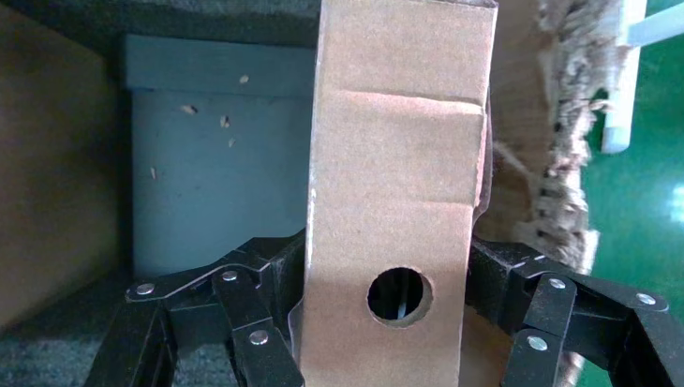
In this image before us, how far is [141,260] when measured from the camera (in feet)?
1.213

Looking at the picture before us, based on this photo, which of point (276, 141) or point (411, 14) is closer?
point (411, 14)

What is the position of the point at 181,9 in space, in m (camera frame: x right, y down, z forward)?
(-0.103, -0.118, 0.270)

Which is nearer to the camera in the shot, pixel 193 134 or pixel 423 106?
pixel 423 106

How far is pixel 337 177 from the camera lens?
12.4 cm

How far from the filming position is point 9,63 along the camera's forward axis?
28.3cm

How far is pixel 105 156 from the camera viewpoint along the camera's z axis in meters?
0.380

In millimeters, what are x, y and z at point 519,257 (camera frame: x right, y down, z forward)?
(54, 19, 122)

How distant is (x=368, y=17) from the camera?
0.119 meters

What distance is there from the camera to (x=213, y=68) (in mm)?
335

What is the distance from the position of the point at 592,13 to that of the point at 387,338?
12.3 centimetres

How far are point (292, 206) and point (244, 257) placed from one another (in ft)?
0.823

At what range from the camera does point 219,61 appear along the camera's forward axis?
0.334 metres

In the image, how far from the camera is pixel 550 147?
14.2cm

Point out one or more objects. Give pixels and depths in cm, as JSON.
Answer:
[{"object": "cardboard box", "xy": [394, 165], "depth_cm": 12.4}]

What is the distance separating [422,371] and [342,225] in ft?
0.181

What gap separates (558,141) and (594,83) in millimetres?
21
